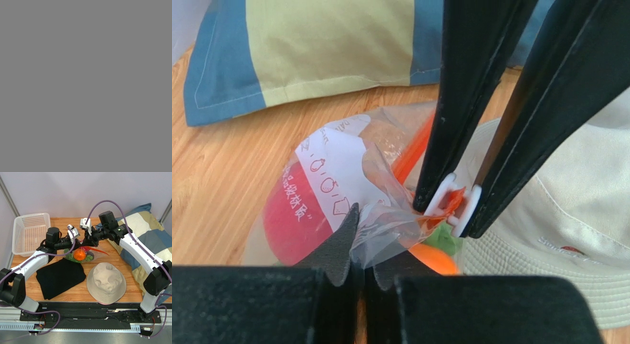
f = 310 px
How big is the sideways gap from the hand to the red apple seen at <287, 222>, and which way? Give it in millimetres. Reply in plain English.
The left-right offset of the red apple seen at <287, 222> with respect to the end effector is 41 mm to the left.
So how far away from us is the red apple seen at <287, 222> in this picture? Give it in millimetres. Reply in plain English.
The red apple seen at <287, 222> appears at a camera distance of 169 mm.
